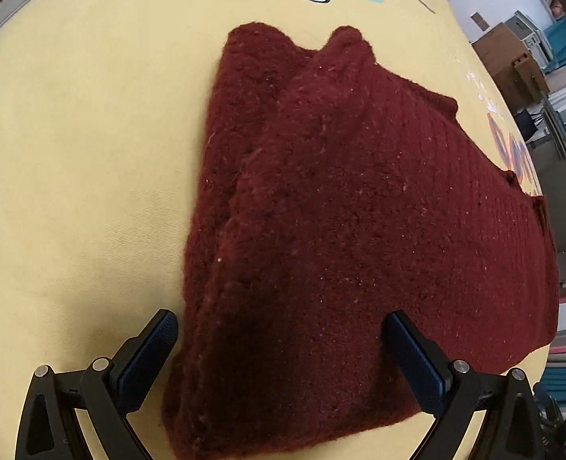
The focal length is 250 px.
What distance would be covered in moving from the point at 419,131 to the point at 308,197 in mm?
103

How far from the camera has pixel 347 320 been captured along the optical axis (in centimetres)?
9.9

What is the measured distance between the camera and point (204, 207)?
0.095 metres

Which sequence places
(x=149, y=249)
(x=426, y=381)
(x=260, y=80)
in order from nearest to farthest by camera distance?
(x=426, y=381) < (x=149, y=249) < (x=260, y=80)

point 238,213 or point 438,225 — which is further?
point 438,225

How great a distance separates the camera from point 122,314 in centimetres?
7.8

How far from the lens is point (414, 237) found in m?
0.120

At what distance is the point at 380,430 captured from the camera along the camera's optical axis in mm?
104

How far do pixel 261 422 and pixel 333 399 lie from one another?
1.30 inches

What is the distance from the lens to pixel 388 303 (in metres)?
0.107

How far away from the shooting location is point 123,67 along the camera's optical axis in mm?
96

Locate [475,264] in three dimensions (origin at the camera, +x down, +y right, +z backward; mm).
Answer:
(23, 139, -136)

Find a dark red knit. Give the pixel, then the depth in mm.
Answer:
(357, 210), 112 mm

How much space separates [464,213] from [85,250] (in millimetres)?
221

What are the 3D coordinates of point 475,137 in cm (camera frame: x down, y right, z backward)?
(-10.9, 22.1, -20.4)

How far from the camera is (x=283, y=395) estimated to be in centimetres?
8.3

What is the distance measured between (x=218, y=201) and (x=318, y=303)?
0.058 meters

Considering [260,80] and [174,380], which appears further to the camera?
[260,80]
